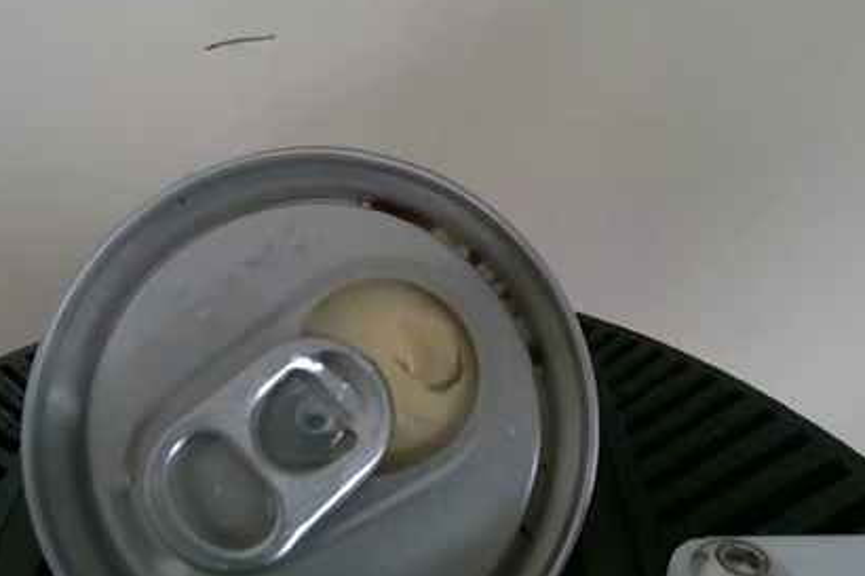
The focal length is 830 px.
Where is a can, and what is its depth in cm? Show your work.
Position in the image: (235, 526)
Edges: (59, 311), (562, 563)
Apparent size = √((562 − 59)² + (563 − 311)²) = 563 px
Actual size ≈ 6.0 cm
Distance = focal length × actual size / apparent size = 830 × 6.0 / 563 = 8.8 cm
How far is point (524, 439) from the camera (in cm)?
9.0
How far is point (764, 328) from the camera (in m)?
0.257
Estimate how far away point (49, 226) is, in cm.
24.6
